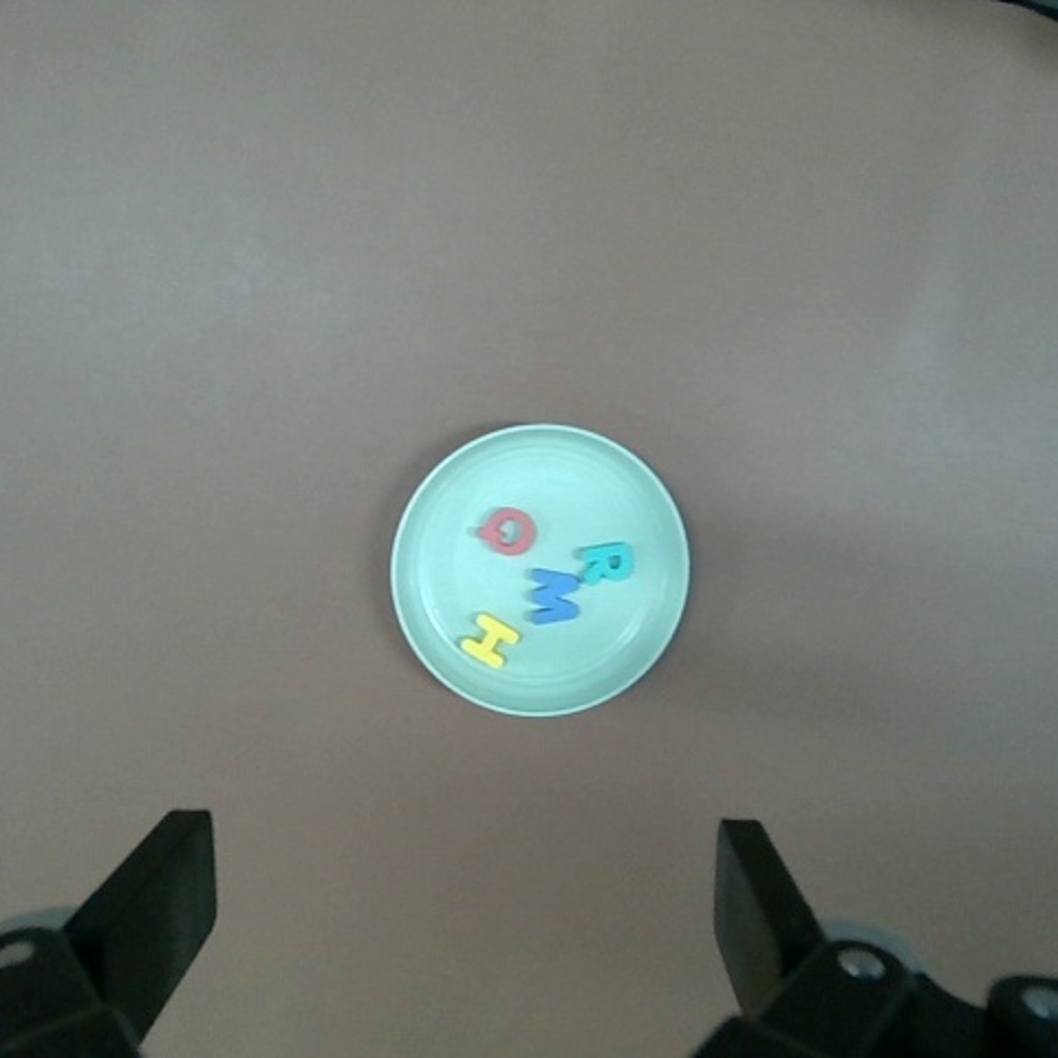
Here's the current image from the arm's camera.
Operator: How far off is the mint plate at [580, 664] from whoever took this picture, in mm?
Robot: 604
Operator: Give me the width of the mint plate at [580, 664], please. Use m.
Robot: 0.201
